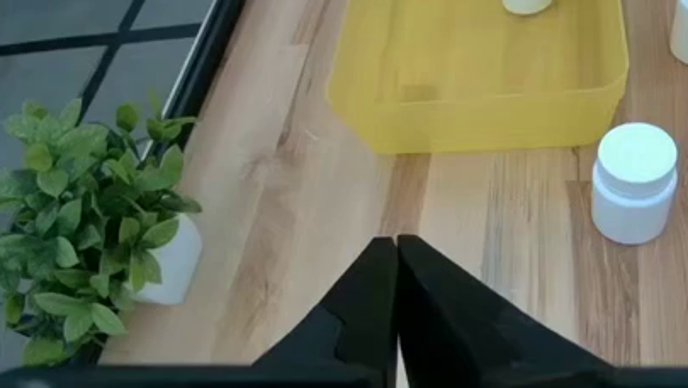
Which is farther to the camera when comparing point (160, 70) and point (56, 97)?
point (56, 97)

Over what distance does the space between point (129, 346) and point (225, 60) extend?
0.896 feet

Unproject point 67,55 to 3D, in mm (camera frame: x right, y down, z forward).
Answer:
(-1060, -531, 2084)

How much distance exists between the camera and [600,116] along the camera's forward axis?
0.33m

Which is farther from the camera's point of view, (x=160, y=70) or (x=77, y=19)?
(x=77, y=19)

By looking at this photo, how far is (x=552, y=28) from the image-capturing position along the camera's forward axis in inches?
16.19

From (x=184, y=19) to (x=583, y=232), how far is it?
187.3 centimetres

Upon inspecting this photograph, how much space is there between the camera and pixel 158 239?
1.087 feet

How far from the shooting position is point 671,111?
0.35 m

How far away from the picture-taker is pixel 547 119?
1.106 feet

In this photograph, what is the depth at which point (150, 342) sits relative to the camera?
40.2cm

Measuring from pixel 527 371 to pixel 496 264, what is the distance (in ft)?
0.97

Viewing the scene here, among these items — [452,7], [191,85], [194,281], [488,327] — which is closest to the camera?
[488,327]

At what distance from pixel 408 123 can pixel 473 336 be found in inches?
12.07

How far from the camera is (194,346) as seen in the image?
0.39 meters

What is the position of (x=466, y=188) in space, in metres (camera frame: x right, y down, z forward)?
(0.083, -0.004, 0.373)

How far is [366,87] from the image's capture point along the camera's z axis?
1.384 ft
